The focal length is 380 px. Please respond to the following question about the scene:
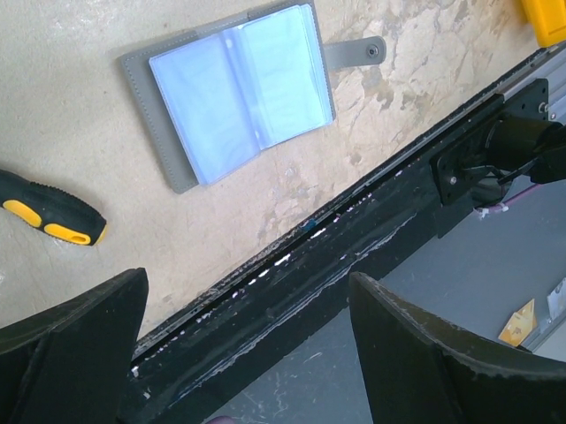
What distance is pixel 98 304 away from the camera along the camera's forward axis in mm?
100

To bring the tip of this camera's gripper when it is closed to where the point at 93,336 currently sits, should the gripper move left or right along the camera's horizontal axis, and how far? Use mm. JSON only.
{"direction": "left", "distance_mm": 36}

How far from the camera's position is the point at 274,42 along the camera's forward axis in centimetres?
28.6

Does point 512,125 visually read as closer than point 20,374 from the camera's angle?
No

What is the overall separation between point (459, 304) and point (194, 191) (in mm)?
453

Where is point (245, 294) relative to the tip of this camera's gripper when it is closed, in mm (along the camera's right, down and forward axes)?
(-22, 54, 218)

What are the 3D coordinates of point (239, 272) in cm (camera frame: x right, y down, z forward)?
(-4.2, 5.7, 35.8)

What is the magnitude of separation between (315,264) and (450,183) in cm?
19.3

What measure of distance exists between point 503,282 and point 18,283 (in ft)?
2.137

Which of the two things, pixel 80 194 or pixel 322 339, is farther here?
pixel 322 339

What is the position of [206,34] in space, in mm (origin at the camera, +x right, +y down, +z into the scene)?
(-55, -126, 268)

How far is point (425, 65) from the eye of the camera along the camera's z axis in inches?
15.35

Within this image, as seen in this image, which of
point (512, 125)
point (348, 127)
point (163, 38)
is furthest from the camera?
point (512, 125)

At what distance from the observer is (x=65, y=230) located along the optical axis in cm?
23.9

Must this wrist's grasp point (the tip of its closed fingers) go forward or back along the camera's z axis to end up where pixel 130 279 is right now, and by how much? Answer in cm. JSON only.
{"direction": "back", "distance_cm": 2.2}

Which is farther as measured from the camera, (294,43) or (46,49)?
(294,43)

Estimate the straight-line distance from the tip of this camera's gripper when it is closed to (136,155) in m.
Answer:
0.170

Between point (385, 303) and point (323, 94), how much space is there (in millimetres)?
243

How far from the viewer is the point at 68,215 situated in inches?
9.34

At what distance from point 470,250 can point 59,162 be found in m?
0.510

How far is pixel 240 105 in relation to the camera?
0.946ft

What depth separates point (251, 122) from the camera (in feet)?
0.982

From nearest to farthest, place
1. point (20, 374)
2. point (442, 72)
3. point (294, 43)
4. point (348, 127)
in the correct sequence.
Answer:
point (20, 374) → point (294, 43) → point (348, 127) → point (442, 72)

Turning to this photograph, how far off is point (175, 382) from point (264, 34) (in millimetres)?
318

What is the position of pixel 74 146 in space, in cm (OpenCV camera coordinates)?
(-14.2, -4.5, 25.1)

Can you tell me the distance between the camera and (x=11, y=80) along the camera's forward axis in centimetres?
22.1

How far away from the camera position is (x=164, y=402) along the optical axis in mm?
356
